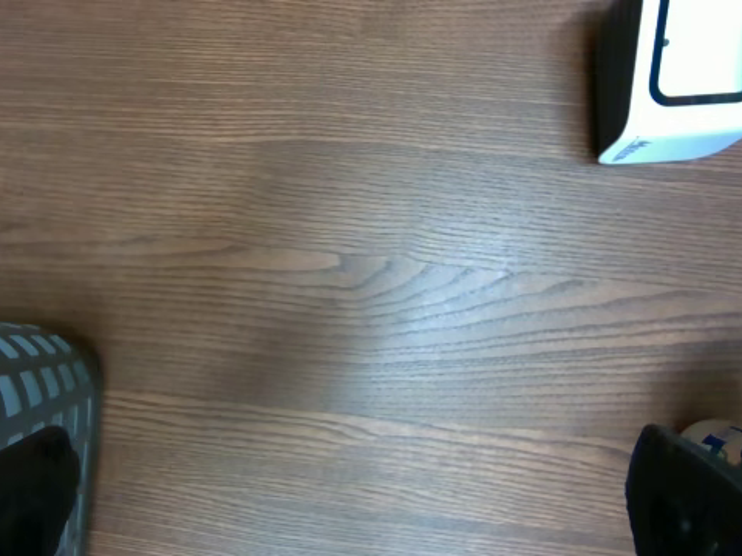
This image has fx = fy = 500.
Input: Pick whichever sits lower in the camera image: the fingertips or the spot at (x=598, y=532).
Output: the spot at (x=598, y=532)
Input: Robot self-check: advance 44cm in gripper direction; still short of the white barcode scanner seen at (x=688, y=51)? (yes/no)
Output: no
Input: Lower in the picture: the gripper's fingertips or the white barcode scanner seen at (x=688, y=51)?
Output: the gripper's fingertips
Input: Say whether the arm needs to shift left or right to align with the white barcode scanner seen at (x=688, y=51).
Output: right
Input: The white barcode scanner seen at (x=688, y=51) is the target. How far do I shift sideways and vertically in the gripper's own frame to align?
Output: right by 22.9cm, up by 6.4cm
